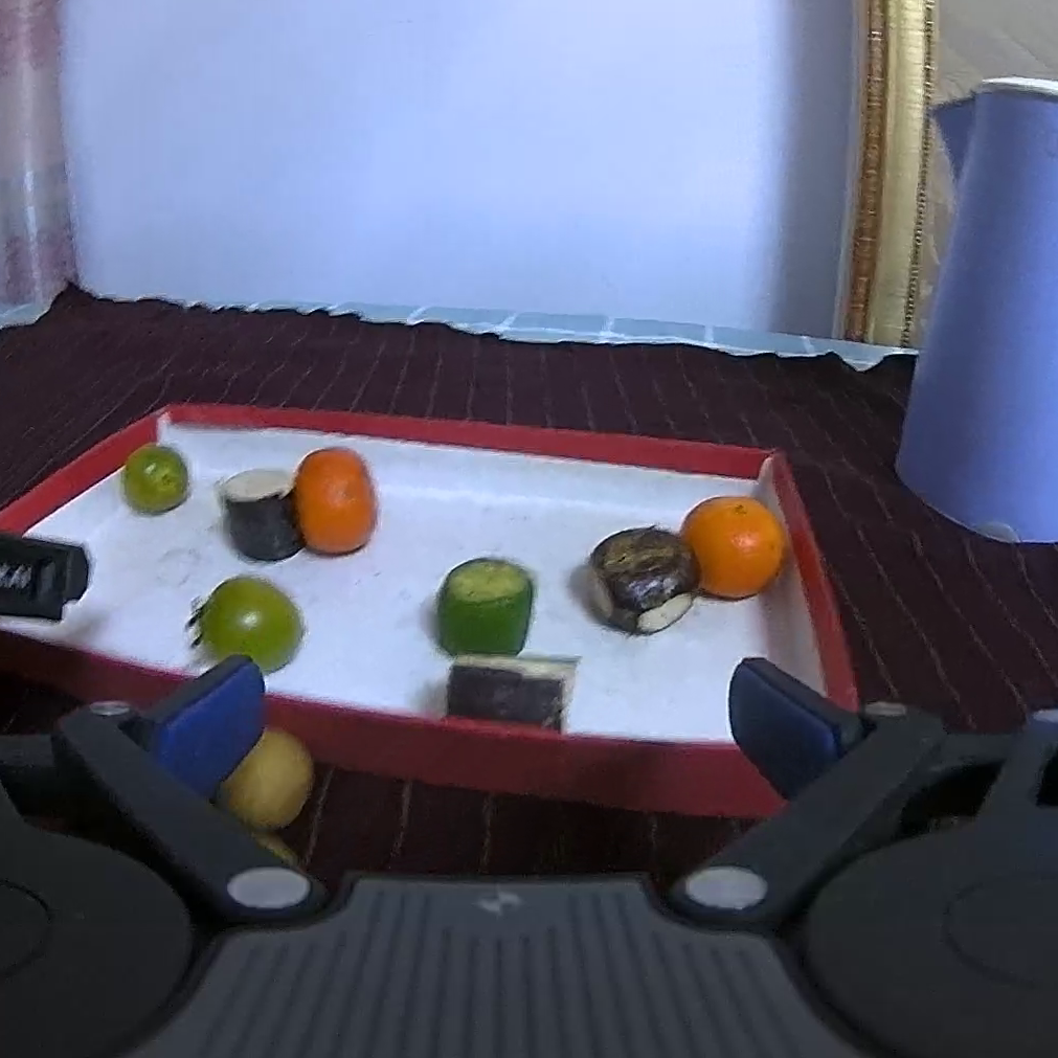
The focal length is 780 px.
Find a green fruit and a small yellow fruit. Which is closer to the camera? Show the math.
Green fruit: pixel (248, 615), depth ≈ 23.8 cm
Small yellow fruit: pixel (265, 790), depth ≈ 18.5 cm
Compare the depths: 18.5 < 23.8
Closer: small yellow fruit
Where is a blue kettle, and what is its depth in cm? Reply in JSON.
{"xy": [1044, 408], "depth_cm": 30.6}
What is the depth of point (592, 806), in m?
0.201
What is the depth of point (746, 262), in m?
0.851
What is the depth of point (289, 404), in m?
0.487
